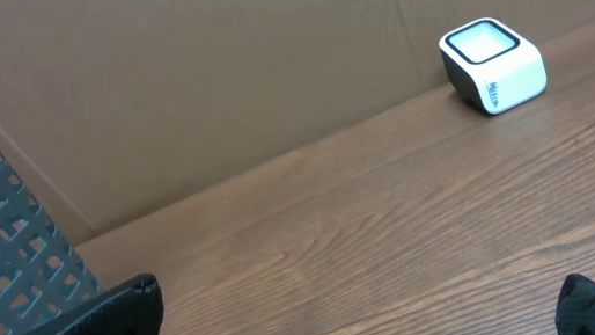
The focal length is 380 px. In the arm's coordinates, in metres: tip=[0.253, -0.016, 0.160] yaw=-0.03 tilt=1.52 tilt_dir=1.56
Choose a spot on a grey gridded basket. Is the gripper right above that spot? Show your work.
Grey gridded basket: at (38, 282)
Where the gripper would land: below the picture
Error right in the picture ≈ -0.293 m
Error up in the picture ≈ 0.146 m
Picture right, in the arm's axes = (cos(yaw), sin(yaw)) = (cos(-0.03), sin(-0.03)) = (1.000, -0.030)
Picture up, in the arm's axes = (-sin(yaw), cos(yaw)) = (0.030, 1.000)
Move = error right · picture right + error up · picture up = -0.293 · (1.000, -0.030) + 0.146 · (0.030, 1.000) = (-0.289, 0.155) m
New position = tip + move = (0.253, -0.016) + (-0.289, 0.155) = (-0.036, 0.139) m
Distance to move = √((-0.289)² + 0.155²) = 0.328 m
Lined up (within 0.02 m)? 0.328 ≥ 0.02, so no
